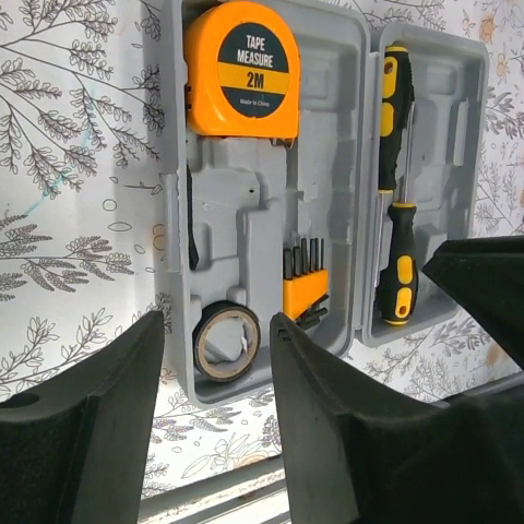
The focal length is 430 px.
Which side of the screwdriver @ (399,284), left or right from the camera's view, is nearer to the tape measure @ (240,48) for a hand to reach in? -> Left
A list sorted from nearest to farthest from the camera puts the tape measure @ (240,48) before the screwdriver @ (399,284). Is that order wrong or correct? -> Correct
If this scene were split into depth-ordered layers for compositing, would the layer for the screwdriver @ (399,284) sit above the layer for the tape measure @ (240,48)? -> No
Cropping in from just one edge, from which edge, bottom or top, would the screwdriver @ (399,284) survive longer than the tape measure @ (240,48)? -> Top
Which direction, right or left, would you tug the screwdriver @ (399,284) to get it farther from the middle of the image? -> Right
